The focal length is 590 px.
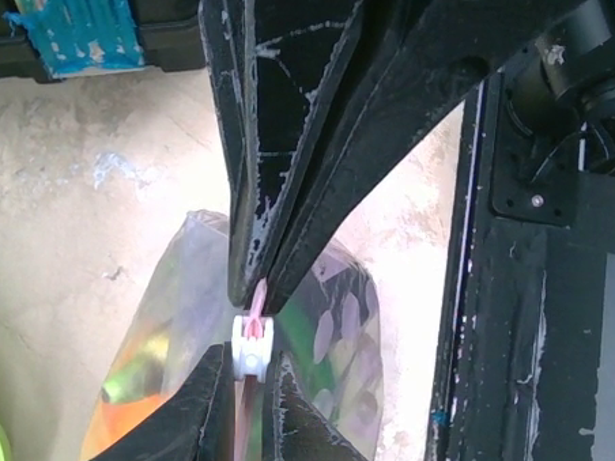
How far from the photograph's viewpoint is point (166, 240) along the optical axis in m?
0.457

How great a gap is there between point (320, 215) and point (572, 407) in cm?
41.1

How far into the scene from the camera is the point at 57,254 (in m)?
0.443

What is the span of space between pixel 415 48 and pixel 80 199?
412 millimetres

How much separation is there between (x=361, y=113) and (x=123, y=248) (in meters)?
0.380

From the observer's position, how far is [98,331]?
0.432 m

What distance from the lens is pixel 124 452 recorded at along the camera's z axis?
8.0cm

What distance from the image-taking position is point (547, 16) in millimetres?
88

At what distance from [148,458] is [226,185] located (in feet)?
1.327

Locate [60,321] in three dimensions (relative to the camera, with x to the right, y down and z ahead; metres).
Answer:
(-0.187, 0.069, 0.431)

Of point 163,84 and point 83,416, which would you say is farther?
point 163,84

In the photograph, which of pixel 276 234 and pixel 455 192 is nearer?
pixel 276 234

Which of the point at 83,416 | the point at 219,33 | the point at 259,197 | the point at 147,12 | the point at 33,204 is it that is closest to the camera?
the point at 259,197

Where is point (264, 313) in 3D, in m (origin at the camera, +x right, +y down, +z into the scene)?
(-0.011, 0.020, 0.142)

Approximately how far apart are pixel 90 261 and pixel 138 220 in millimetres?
48

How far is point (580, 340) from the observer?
466 mm

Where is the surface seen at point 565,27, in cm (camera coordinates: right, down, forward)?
(16.6, -13.0, 39.2)

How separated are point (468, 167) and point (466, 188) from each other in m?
0.018

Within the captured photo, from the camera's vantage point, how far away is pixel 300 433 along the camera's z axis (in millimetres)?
88

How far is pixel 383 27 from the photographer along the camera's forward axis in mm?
93

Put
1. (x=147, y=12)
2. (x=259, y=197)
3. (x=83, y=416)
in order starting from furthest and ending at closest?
(x=83, y=416), (x=147, y=12), (x=259, y=197)

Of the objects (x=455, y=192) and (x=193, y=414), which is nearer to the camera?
(x=193, y=414)

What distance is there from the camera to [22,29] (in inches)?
14.23
